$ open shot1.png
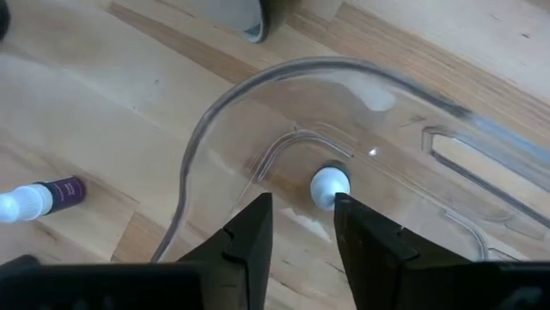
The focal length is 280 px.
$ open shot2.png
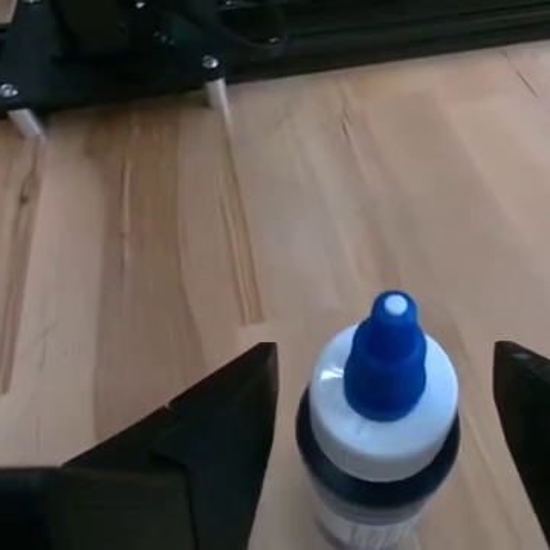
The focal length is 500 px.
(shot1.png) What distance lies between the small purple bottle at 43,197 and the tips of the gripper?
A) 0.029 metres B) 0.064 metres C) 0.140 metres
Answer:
C
